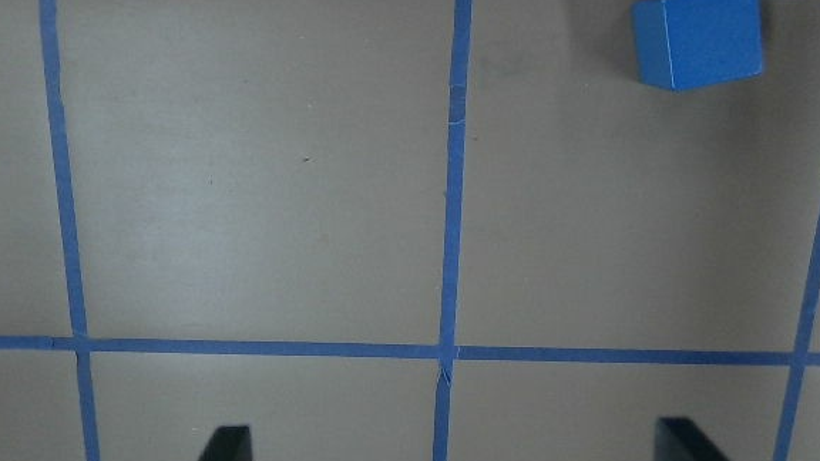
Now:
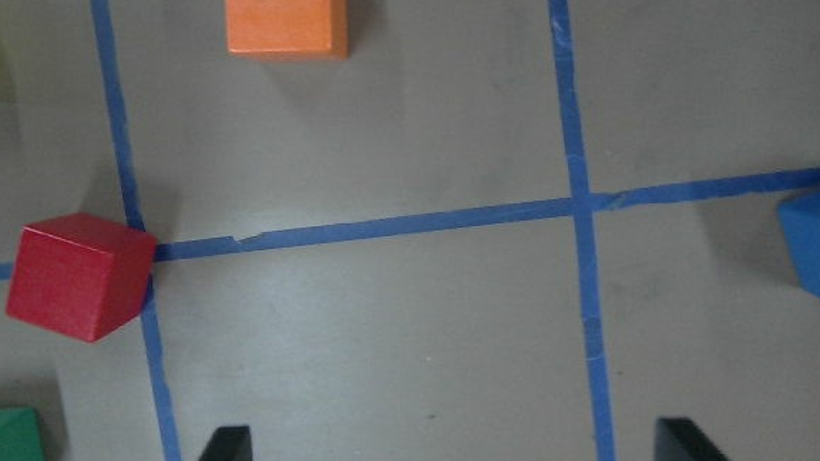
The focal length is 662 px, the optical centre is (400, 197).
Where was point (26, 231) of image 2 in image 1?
out of view
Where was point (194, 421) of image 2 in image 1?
[84, 140]
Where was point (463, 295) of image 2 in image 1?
[347, 50]
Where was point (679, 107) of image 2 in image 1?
out of view
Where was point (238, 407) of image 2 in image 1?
[127, 131]
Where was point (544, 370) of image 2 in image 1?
[411, 129]
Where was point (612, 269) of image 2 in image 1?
[483, 43]
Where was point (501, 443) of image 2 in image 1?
[365, 191]
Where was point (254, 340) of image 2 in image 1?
[149, 69]
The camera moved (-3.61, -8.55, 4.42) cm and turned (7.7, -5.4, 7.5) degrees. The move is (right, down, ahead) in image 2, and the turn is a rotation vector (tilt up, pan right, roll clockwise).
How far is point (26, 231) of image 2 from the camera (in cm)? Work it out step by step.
Match in image 1: out of view, so can't triangulate
Depth ≈ 32.4 cm
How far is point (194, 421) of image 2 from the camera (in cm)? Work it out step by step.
Match in image 1: (84, 140)
Lens distortion: small
Corrected for the turn = (84, 140) rotated by (-7.7, 5.4, -7.5) degrees = (158, 266)
Parallax in y = 266 − 421 = -155 px
Pixels from centre = 266 − 197 = 69 px
Depth = (focal length × move down − pixels from centre × move ahead) ÷ parallax = (662 × (-8.55) − 69 × 4.42) ÷ (-155) = (-5660.1 − 304.98) ÷ (-155) = -5965.08 ÷ (-155) = 38.5 cm
